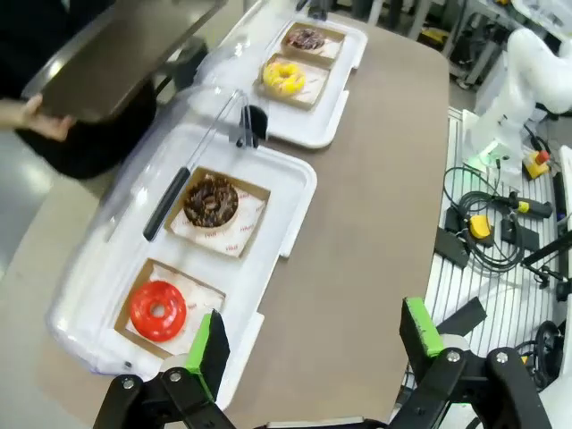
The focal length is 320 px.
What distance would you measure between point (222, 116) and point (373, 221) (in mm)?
323

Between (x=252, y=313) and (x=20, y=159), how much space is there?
2072 millimetres

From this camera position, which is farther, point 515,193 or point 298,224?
point 515,193

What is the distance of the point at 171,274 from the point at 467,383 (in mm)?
476

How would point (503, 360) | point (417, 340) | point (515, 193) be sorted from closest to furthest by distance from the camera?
point (503, 360) < point (417, 340) < point (515, 193)

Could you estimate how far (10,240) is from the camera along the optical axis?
1368mm

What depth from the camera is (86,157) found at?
0.687 meters

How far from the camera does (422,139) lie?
0.665 meters

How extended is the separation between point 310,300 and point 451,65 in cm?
233.9

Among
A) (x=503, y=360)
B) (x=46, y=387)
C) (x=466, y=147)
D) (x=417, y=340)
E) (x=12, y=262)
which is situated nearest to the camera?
(x=503, y=360)

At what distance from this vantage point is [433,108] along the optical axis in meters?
0.714

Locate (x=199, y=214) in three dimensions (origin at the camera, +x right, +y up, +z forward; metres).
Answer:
(-0.140, 0.007, 0.520)

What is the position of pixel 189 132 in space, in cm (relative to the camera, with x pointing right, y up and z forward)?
(-12.3, 11.1, 39.9)

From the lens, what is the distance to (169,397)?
0.307ft

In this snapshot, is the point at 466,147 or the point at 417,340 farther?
the point at 466,147

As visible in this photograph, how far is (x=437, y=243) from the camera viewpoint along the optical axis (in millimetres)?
710

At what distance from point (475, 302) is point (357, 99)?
54.9cm

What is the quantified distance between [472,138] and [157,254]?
0.892 meters

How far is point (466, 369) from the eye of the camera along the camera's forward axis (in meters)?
0.090

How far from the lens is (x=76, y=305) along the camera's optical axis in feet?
1.175

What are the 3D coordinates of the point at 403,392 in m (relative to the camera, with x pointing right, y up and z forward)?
(0.235, -0.346, 0.548)

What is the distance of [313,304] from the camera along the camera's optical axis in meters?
0.505
